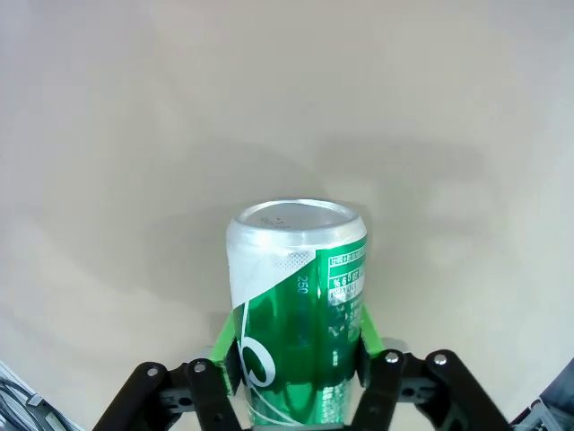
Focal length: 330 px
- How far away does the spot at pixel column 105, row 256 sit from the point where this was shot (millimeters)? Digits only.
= 152
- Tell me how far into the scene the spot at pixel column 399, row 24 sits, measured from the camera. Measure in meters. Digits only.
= 0.115
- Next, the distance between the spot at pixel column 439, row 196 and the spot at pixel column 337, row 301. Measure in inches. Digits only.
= 2.7
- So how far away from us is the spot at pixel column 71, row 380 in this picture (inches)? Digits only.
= 7.2
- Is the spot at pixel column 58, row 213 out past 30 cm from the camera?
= No.
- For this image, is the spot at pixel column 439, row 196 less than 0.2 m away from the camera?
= Yes.
